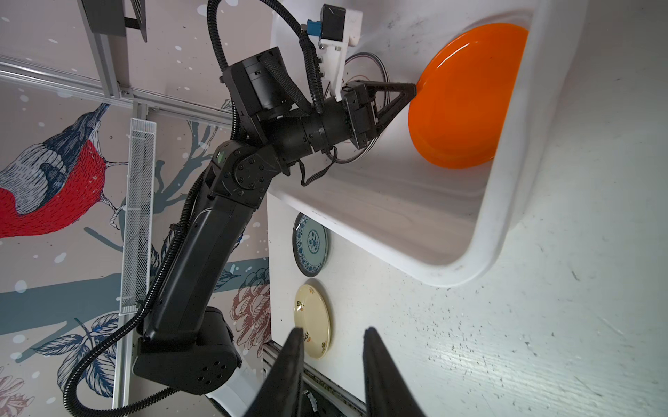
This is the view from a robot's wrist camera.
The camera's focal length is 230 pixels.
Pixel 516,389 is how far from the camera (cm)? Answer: The depth is 24.8 cm.
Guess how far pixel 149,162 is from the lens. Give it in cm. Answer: Looks like 64.9 cm.
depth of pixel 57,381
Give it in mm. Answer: I'd estimate 532 mm.
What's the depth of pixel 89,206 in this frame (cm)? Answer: Maybe 60.0 cm.
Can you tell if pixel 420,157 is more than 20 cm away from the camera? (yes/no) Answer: Yes.
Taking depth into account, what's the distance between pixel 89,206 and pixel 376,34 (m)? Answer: Straight line: 0.777 m.
